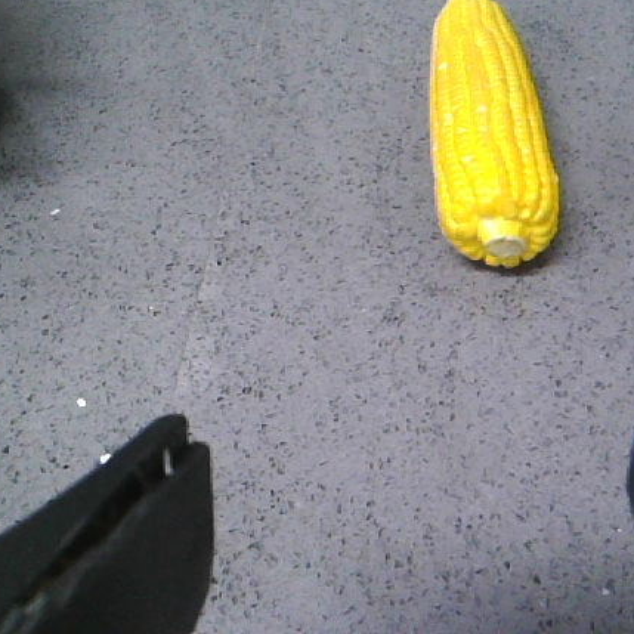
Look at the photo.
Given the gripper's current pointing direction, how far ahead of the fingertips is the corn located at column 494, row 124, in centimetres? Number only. 20.5
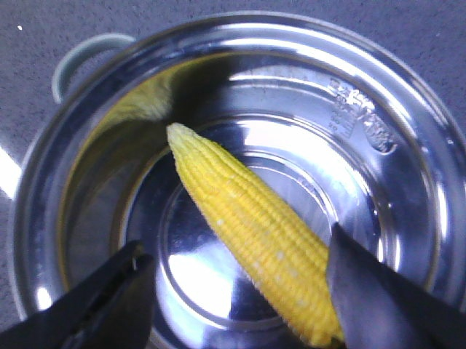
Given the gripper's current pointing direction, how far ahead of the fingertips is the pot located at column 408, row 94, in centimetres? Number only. 9.9
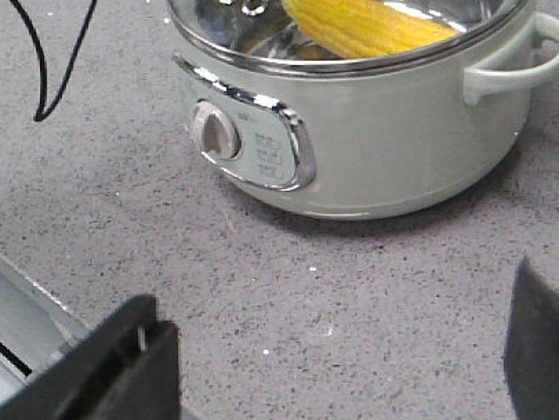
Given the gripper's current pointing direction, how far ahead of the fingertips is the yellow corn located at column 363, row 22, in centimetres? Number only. 37.7
